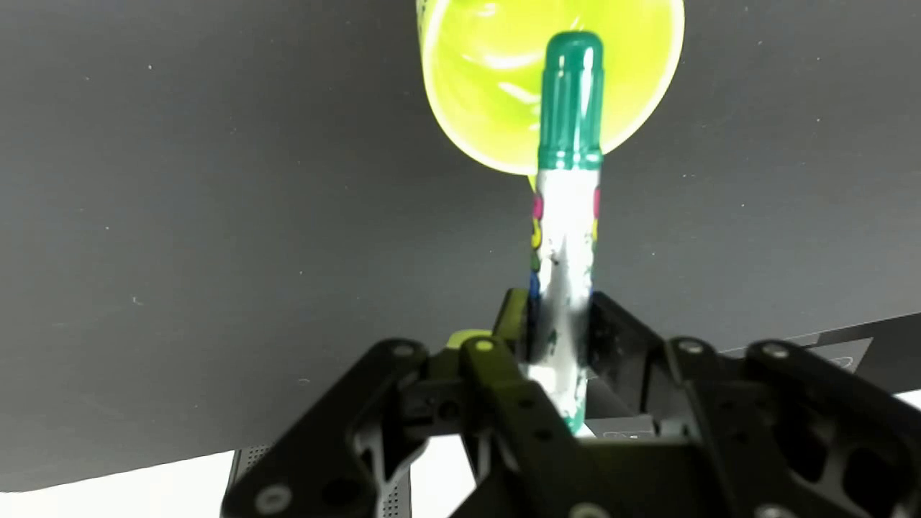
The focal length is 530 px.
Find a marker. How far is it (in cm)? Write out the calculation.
Location: (564, 221)
Edge pixels: (533, 228), (596, 233)
Span in the image = sqrt((596 - 533)^2 + (233 - 228)^2) = 63 px
Physical span ≈ 1.8 cm
Distance = focal length * physical span / span in the image = 530 * 1.8 / 63 = 15.1 cm
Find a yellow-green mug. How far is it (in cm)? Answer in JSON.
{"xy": [484, 37], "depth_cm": 25.2}
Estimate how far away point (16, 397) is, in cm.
40.2
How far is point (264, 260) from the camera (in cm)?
33.9
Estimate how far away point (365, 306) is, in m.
0.377
